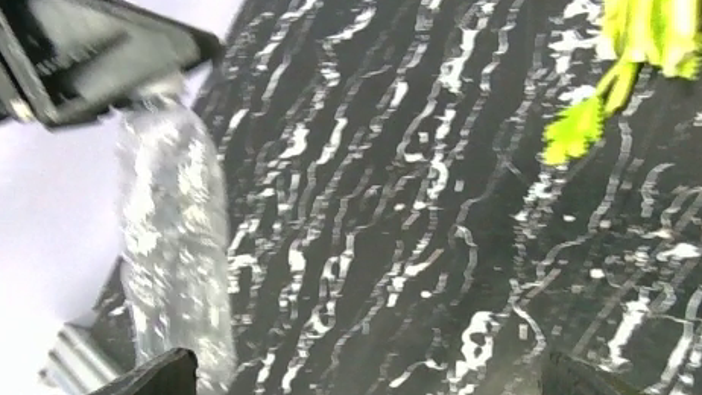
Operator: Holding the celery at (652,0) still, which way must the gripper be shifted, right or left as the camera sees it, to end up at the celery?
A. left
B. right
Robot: B.
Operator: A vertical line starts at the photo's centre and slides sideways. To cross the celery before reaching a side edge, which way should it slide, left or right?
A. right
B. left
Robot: A.
